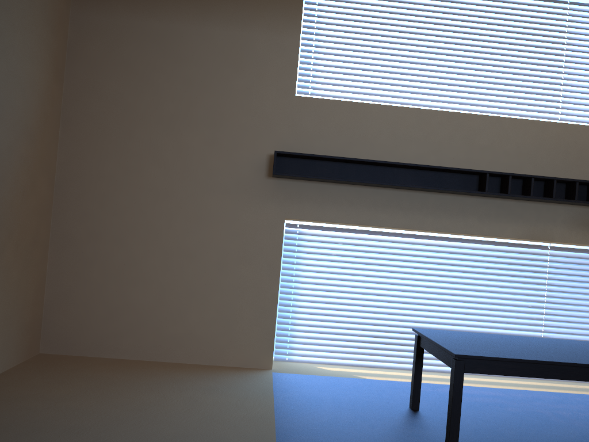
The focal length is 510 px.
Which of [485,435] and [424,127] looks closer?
[485,435]

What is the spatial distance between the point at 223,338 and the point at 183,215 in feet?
3.86

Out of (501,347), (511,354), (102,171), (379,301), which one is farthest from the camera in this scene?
(379,301)

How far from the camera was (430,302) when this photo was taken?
5.15 m

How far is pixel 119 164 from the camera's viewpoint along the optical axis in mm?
4621

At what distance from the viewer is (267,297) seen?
15.4 ft

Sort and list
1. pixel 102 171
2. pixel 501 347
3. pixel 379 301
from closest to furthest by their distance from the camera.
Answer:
pixel 501 347
pixel 102 171
pixel 379 301

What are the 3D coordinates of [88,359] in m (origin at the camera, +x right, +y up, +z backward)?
(-1.82, -1.10, -4.50)

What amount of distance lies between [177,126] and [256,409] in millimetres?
2586

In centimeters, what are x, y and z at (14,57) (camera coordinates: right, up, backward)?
(-203, 129, -370)

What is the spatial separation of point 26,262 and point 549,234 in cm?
467

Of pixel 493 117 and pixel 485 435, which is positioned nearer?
pixel 485 435

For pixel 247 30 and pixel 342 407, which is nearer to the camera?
pixel 342 407

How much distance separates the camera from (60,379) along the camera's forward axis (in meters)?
3.87

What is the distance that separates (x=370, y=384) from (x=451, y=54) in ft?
11.0

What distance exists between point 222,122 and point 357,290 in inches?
82.4

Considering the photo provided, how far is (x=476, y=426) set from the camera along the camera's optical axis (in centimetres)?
361

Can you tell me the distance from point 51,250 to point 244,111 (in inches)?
84.5

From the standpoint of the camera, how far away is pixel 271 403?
3.72m

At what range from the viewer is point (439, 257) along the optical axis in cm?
514

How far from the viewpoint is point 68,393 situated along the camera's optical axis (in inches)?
140

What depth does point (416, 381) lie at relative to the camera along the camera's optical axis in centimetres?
387

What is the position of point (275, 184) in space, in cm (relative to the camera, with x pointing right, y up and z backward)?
(-17, 46, -470)
